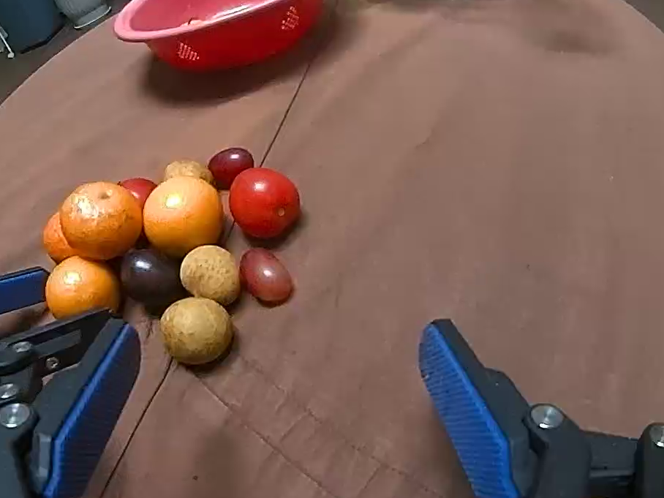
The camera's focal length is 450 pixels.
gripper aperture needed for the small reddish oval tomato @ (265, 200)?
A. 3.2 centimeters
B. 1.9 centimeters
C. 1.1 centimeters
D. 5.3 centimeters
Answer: A
